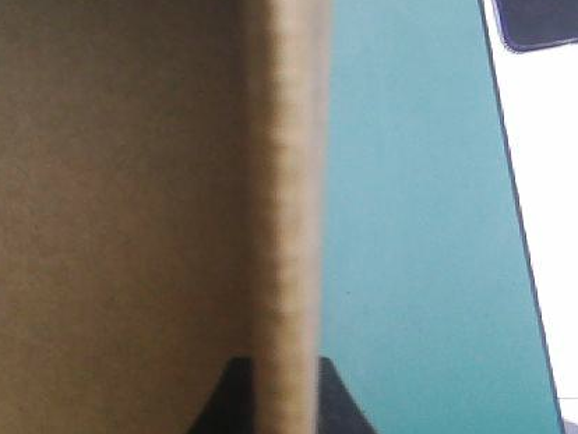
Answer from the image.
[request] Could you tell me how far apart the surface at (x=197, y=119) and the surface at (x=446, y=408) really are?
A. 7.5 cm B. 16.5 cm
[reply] B. 16.5 cm
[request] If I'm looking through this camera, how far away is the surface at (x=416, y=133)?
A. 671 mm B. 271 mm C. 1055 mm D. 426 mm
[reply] B. 271 mm
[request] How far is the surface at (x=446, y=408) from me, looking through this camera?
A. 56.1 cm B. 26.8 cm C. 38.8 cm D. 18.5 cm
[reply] B. 26.8 cm
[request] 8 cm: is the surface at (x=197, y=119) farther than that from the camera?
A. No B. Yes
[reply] B. Yes
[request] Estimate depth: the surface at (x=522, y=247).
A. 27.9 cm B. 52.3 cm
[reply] A. 27.9 cm
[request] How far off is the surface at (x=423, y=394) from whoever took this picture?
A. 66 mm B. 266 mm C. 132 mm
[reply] B. 266 mm
